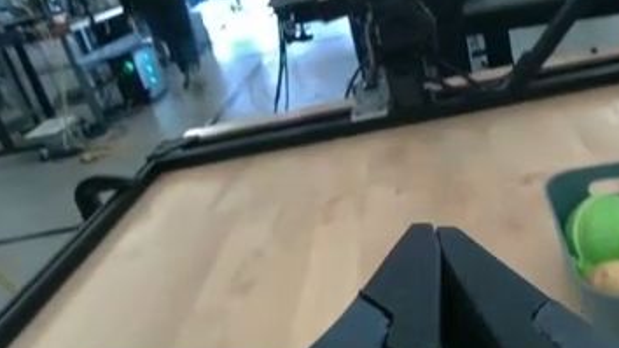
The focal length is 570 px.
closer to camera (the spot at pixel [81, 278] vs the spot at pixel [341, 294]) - the spot at pixel [341, 294]
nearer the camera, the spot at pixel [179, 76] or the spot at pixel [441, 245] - the spot at pixel [441, 245]
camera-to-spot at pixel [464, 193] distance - 0.558 m
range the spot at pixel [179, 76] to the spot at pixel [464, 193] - 4.671 m
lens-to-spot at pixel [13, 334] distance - 0.544 m
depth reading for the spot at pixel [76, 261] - 0.653 m
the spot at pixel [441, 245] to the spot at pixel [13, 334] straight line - 0.547 m
